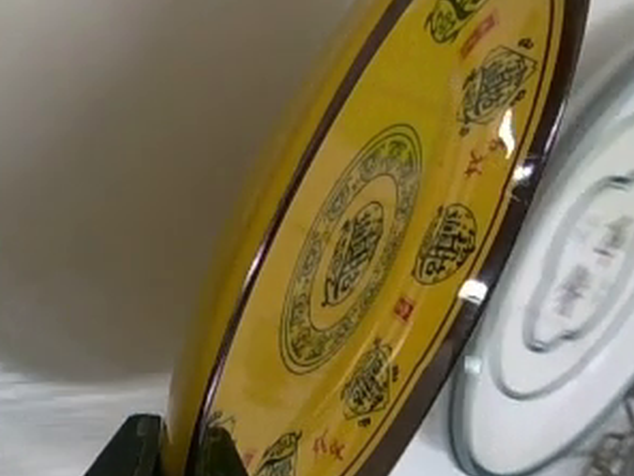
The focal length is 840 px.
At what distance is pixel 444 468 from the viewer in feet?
1.125

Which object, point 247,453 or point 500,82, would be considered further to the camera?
point 500,82

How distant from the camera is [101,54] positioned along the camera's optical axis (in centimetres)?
15.7

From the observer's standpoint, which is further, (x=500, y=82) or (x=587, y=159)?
(x=587, y=159)

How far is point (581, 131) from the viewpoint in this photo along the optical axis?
0.259 meters

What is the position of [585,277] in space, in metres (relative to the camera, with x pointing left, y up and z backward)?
(-0.101, -0.016, -0.335)

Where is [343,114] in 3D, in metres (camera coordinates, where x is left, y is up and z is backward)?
(-0.004, 0.022, -0.159)

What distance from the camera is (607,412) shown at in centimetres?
38.5

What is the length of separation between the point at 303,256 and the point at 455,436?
5.67 inches

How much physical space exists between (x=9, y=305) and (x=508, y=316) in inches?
7.45

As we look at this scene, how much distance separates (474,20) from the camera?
18.0 cm

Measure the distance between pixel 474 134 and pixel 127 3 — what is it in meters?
0.089

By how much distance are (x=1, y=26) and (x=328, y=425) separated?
11.9cm

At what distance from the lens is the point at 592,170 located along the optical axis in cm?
29.9

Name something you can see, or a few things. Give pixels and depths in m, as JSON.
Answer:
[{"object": "patterned yellow-brown round plate", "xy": [401, 211], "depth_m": 0.200}, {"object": "grey line drawing", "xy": [615, 243], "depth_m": 0.341}]

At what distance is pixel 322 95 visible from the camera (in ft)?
0.390

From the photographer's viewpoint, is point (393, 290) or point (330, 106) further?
point (393, 290)

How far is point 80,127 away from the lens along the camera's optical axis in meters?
0.159
